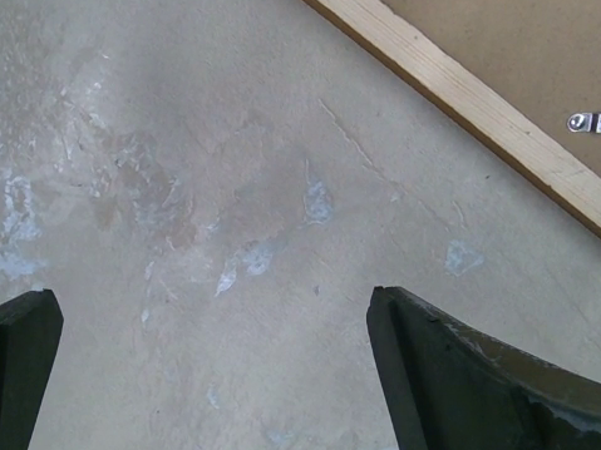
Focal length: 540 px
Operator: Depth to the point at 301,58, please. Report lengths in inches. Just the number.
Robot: 8.9
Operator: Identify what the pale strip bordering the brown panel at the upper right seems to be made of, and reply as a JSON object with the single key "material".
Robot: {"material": "wood"}
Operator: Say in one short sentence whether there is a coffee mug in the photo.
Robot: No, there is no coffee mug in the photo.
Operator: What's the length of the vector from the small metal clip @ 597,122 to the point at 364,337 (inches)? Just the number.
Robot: 5.3
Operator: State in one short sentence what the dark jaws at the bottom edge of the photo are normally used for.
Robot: They are normally used for gripping and holding objects.
